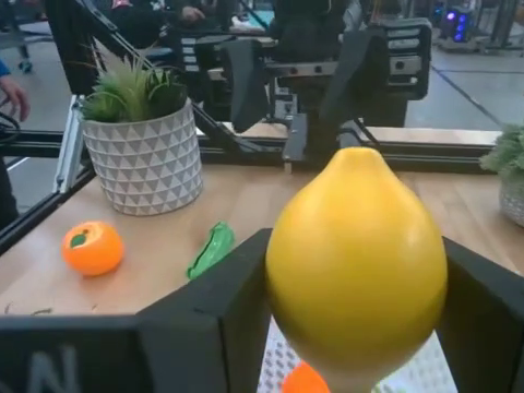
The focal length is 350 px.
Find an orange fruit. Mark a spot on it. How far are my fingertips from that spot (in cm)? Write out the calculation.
Where the fingertips would meet: pixel (343, 254), depth: about 10.9 cm
Orange fruit: pixel (93, 245), depth: about 34.3 cm
Ahead = object depth - fingertip depth = 34.3 - 10.9 = 23.4 cm
Right of the fingertips: about -22.2 cm
Down from the fingertips: about 3.2 cm
Straight-line distance = sqrt(ahead^2 + right^2 + down^2) = sqrt(23.4^2 + (-22.2)^2 + 3.2^2) = 32.4 cm
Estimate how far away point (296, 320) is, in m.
0.078
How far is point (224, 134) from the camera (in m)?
0.562
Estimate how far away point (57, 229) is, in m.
0.433
